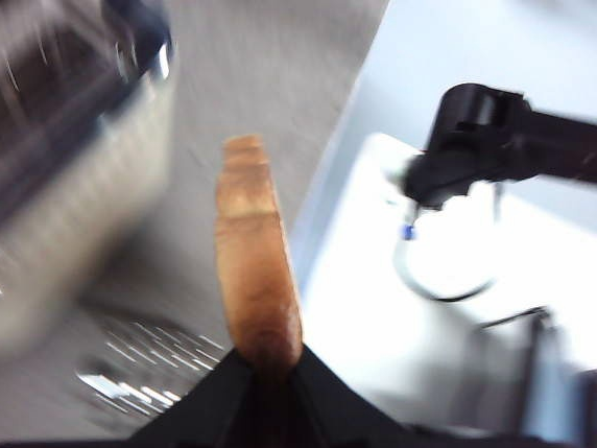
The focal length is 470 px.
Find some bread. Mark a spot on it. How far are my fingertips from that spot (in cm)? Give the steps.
Where the fingertips would meet: pixel (270, 347), depth ≈ 13.3 cm
Bread: pixel (259, 295), depth ≈ 10.4 cm
Forward = object depth - fingertip depth = 10.4 - 13.3 = -2.9 cm
Right of the fingertips ≈ -0.2 cm
Down from the fingertips ≈ -1.7 cm
Straight-line distance = sqrt(forward^2 + right^2 + down^2) = sqrt((-2.9)^2 + (-0.2)^2 + (-1.7)^2) = 3.4 cm
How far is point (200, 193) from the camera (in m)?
0.488
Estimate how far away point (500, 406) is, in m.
0.487
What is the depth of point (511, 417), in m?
0.471
